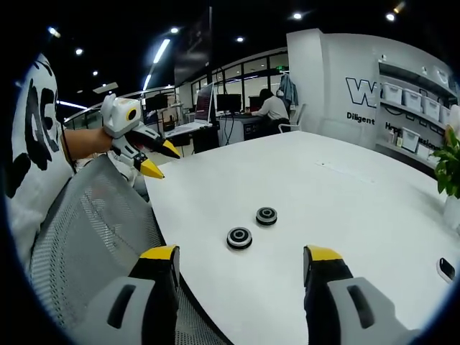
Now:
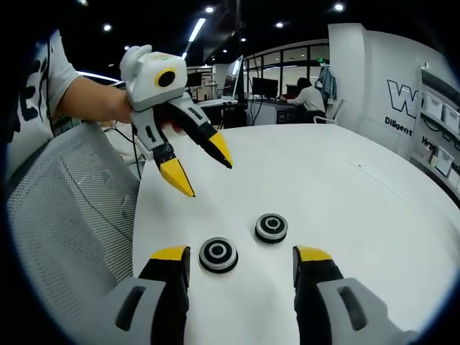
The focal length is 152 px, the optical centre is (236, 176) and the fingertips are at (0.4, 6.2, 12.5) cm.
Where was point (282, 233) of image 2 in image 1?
[274, 217]
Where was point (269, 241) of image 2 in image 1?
[267, 224]
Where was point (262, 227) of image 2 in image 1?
[260, 215]
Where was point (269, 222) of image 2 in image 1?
[264, 212]
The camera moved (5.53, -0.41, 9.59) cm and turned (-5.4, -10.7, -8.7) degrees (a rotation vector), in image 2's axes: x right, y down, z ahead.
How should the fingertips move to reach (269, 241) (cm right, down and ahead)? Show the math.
Match in image 1: (267, 224)
Lens distortion: too large to triangulate
Estimated depth ≈ 17.2 cm
Right of the camera ≈ 4.1 cm
Down from the camera ≈ 8.0 cm
Offset = (right, down, depth) - fingertips = (4.1, 8.0, 17.2) - (0.4, 6.2, 12.5) = (3.7, 1.8, 4.7) cm
Would closing now pinch that exact spot? no
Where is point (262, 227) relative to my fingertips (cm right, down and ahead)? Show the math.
Match in image 1: (260, 215)
Lens distortion: small
With the camera's turn undone = (260, 215) rotated by (5.4, 10.7, 8.7) degrees = (284, 207)
Disparity in x = 284 - 262 = 22 px
Pixels from centre = 284 - 236 = 48 px
Depth = (focal length · move right - pixels from centre · move ahead) / disparity = (152 · 5.53 - 48 · 9.59) / 22 = (840.56 - 460.32) / 22 = 380.24 / 22 = 17.3 cm
Right of the camera ≈ 3.1 cm
Down from the camera ≈ 6.1 cm
Offset = (right, down, depth) - fingertips = (3.1, 6.1, 17.3) - (0.4, 6.2, 12.5) = (2.7, -0.1, 4.8) cm
Would closing now pinch that exact spot? no
